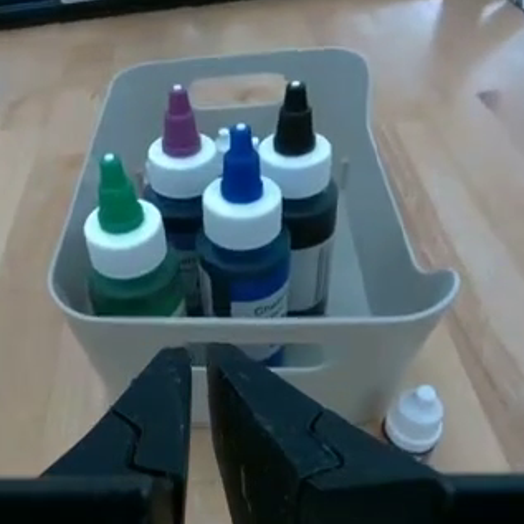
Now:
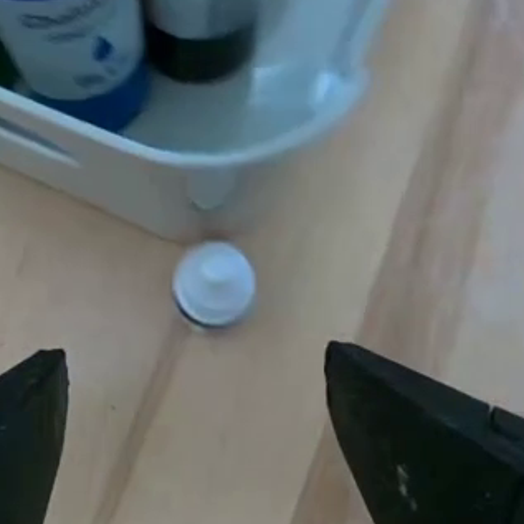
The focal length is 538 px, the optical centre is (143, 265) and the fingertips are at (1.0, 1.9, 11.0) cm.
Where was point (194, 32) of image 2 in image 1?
[309, 304]
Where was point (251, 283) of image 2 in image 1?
[440, 405]
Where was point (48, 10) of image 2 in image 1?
[268, 302]
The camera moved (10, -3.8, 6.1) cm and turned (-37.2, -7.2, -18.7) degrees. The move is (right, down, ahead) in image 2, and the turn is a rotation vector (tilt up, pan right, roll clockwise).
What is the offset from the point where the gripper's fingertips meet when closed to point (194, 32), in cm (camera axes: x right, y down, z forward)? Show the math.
Same point in image 1: (309, 304)
Lens distortion: small
Without the rotation = (309, 304) rotated by (37.2, 7.2, 18.7) degrees = (459, -3)
Disparity in x = 459 - 194 = 265 px
Pixels from centre = 459 - 143 = 316 px
Depth = (focal length * move right - pixels from centre * move ahead) / disparity = (538 * 10 - 316 * 6.1) / 265 = (5380 - 1927.6) / 265 = 3452.4 / 265 = 13.0 cm
Right of the camera = (x - centre x) * depth / focal length = (194 - 143) * 13.0 / 538 = 1.2 cm
Down from the camera = (y - centre y) * depth / focal length = (32 - 265) * 13.0 / 538 = -5.6 cm
Offset = (right, down, depth) - fingertips = (1.2, -5.6, 13.0) - (1.0, 1.9, 11.0) = (0.2, -7.5, 2.0) cm
If I closed now, would that point be between the fingertips? no
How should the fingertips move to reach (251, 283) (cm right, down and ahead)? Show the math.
Same point in image 1: (440, 405)
Lens distortion: small
Without the rotation = (440, 405) rotated by (37.2, 7.2, 18.7) degrees = (524, 155)
Disparity in x = 524 - 251 = 273 px
Pixels from centre = 524 - 143 = 381 px
Depth = (focal length * move right - pixels from centre * move ahead) / disparity = (538 * 10 - 381 * 6.1) / 273 = (5380 - 2324.1) / 273 = 3055.9 / 273 = 11.2 cm
Right of the camera = (x - centre x) * depth / focal length = (251 - 143) * 11.2 / 538 = 2.2 cm
Down from the camera = (y - centre y) * depth / focal length = (283 - 265) * 11.2 / 538 = 0.4 cm
Offset = (right, down, depth) - fingertips = (2.2, 0.4, 11.2) - (1.0, 1.9, 11.0) = (1.2, -1.5, 0.2) cm
If I closed now, would that point be between the fingertips? maybe
